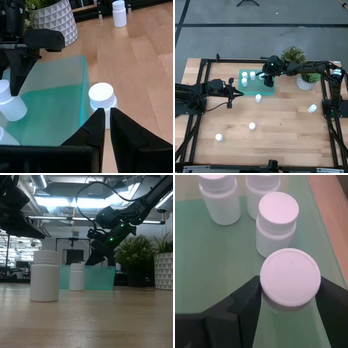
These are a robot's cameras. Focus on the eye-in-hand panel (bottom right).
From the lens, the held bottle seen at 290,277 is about 0.093m away.
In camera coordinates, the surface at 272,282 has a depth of 0.092m.
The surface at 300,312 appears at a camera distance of 0.156m.
